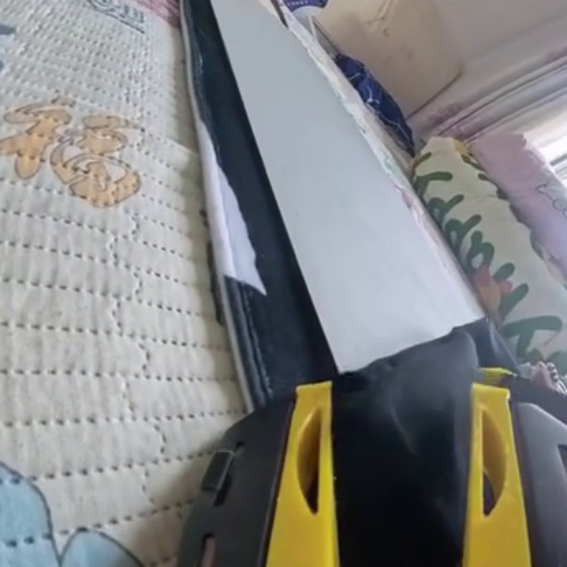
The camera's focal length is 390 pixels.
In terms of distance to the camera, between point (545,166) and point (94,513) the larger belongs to point (545,166).
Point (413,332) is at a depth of 47.7 centimeters.
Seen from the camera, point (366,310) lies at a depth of 40.3 centimeters.
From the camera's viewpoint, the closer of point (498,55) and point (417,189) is point (417,189).
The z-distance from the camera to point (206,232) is 29.3 centimeters.
